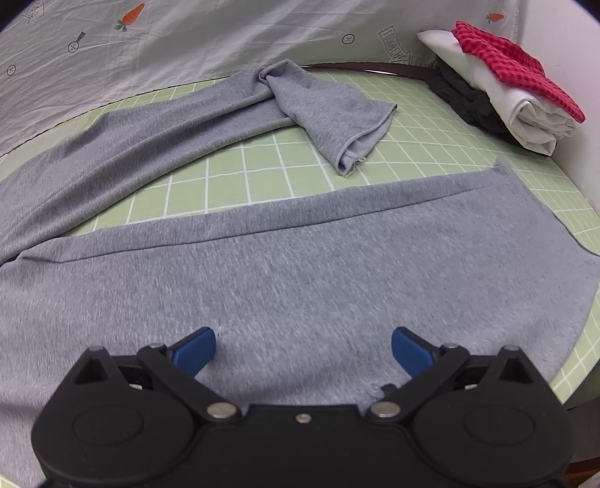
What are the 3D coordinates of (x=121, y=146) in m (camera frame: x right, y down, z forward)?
(-0.225, -0.138, 0.264)

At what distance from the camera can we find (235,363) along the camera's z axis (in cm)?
14.9

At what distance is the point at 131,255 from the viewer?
0.184m

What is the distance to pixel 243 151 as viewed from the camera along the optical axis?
27.8 centimetres

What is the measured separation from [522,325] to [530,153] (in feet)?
1.505

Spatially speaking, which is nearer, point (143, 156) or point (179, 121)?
point (143, 156)

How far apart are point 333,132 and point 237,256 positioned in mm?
179

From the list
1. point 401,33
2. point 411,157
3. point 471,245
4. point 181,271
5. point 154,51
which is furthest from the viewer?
point 401,33

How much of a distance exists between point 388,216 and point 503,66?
34.4 cm

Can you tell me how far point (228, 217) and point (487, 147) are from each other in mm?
425

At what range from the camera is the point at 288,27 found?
1.295ft

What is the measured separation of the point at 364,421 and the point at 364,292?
0.139 metres

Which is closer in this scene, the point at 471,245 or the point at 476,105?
the point at 471,245

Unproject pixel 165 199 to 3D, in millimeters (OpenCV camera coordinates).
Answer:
(-128, -56, 227)

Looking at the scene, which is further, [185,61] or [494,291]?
[185,61]

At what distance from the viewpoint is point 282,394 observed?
0.470ft

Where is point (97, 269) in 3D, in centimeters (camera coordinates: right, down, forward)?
(-16.2, 0.7, 17.2)

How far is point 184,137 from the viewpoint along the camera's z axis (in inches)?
11.16

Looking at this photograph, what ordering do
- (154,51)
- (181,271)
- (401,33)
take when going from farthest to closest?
(401,33)
(154,51)
(181,271)

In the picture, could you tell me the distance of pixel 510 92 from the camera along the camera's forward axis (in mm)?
283

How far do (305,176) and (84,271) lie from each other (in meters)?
0.214

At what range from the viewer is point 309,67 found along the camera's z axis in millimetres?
502

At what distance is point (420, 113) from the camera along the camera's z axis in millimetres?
405
